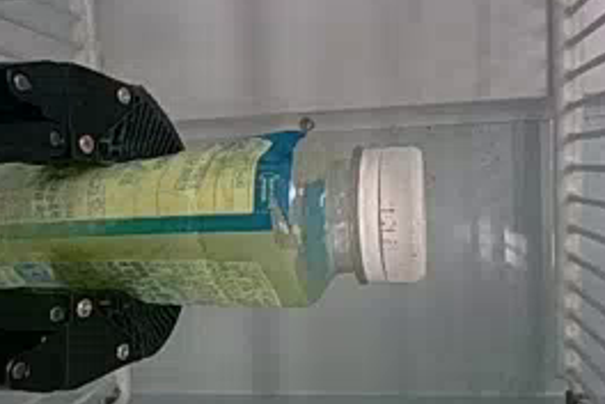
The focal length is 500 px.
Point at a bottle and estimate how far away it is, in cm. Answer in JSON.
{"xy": [228, 223], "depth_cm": 13.8}
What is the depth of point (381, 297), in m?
0.317
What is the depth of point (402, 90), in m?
0.295
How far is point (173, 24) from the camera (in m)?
0.306
